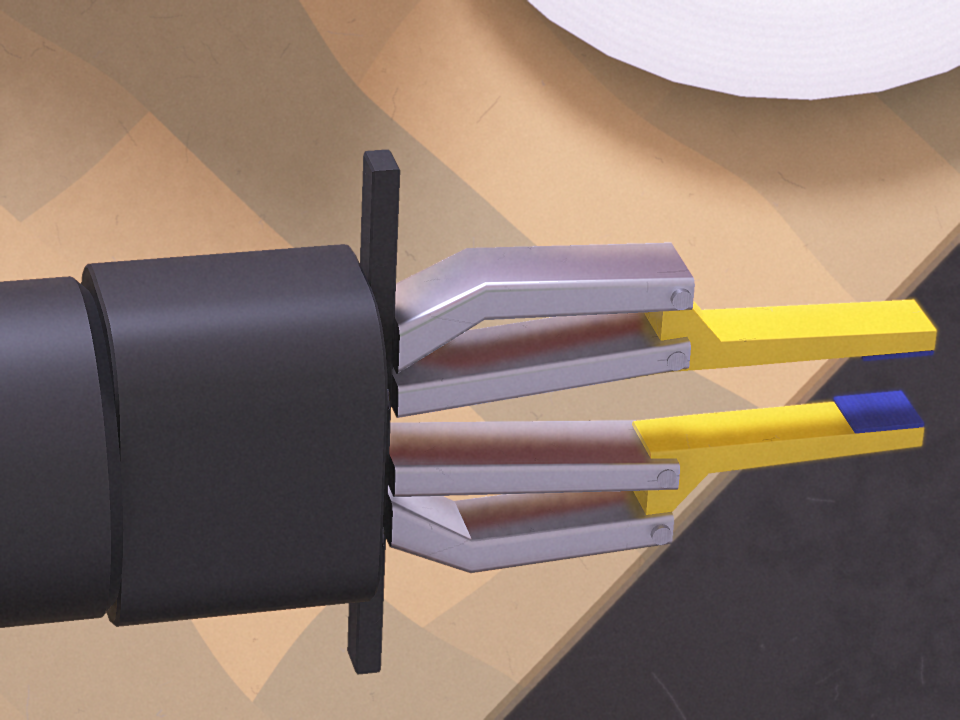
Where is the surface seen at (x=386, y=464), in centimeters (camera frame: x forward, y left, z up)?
(73.6, 2.0, -2.3)

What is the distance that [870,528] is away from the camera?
62.80 inches

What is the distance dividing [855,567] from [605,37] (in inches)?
25.94

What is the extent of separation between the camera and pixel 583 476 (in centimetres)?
74.4

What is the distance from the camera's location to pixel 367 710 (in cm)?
94.7

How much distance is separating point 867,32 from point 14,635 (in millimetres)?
299

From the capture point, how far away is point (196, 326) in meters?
0.695

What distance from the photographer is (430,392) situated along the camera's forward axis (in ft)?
2.371

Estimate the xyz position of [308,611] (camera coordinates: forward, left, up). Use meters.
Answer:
(0.953, 0.048, -0.071)

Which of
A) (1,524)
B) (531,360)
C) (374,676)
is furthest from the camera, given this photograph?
(374,676)

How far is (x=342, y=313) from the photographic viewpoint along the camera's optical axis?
27.65 inches

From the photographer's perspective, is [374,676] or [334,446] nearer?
[334,446]

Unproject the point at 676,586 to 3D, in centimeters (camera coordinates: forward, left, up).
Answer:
(158.8, -9.2, -10.6)

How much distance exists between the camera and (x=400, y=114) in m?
0.987

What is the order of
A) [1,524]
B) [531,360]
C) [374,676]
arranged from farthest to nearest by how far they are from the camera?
[374,676] → [531,360] → [1,524]

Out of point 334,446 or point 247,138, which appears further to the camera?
point 247,138

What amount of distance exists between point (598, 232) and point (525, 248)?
24.9 cm

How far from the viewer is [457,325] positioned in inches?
28.24

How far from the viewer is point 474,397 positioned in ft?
2.383

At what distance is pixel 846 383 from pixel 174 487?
0.941 metres

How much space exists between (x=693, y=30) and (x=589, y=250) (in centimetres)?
25.9

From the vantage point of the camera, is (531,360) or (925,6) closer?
(531,360)

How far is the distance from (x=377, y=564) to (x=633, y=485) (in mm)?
63
